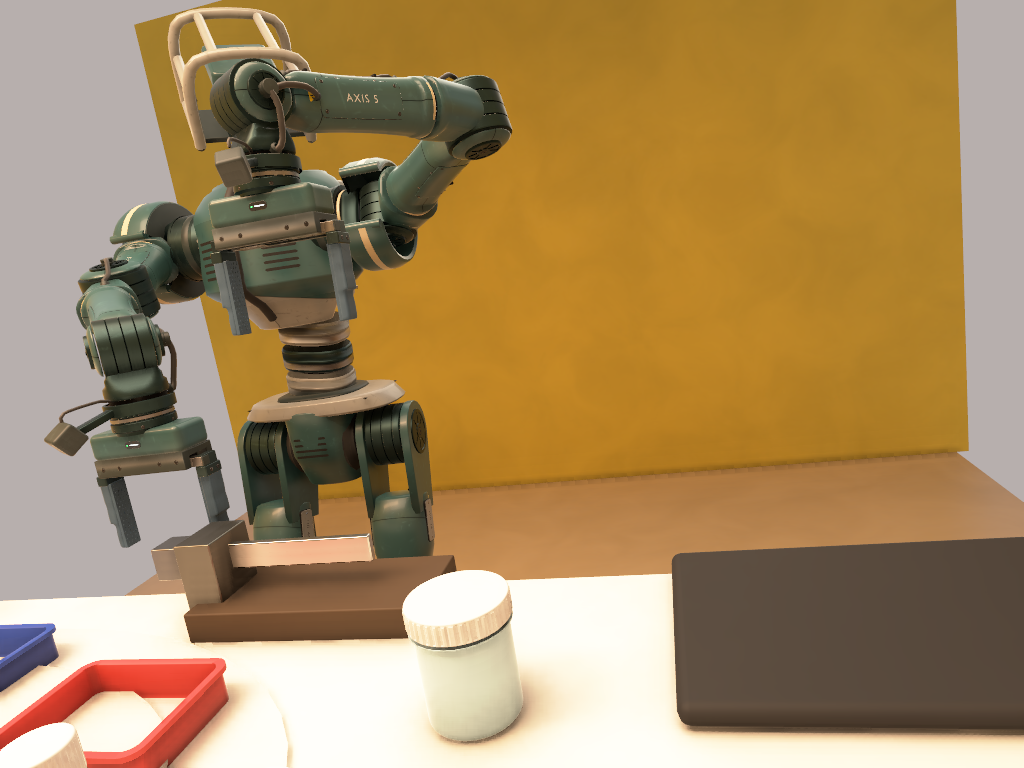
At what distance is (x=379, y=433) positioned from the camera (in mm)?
1245

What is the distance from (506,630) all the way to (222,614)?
0.317 m

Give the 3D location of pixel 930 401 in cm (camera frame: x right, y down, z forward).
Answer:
(187.7, 7.8, 303.1)

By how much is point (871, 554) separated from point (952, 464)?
9.366ft

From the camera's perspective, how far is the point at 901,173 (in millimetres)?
2859

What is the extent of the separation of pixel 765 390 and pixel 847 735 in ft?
9.647

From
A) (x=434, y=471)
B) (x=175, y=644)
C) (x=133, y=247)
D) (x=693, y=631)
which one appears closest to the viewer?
(x=693, y=631)

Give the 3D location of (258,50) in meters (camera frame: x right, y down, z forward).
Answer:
(-0.384, -0.505, 1.024)

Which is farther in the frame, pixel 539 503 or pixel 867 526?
pixel 539 503

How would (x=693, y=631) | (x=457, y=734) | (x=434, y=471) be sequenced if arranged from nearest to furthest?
(x=457, y=734), (x=693, y=631), (x=434, y=471)

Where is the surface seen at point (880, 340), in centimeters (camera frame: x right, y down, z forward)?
(164.6, -19.4, 301.9)

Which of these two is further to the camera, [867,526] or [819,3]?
[819,3]

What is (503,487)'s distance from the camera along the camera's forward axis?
3.532 metres

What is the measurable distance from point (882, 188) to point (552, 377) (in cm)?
166.9

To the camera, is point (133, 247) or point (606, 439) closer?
point (133, 247)

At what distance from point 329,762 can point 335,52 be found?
11.232ft

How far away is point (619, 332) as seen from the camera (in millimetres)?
3254

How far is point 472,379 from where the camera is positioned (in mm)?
3462

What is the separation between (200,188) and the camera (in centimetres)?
354.6

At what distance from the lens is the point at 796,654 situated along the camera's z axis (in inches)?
18.09

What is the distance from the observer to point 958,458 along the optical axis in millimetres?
2980

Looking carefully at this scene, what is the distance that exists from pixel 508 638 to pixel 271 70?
54.4cm

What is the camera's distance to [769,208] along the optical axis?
299.6 cm
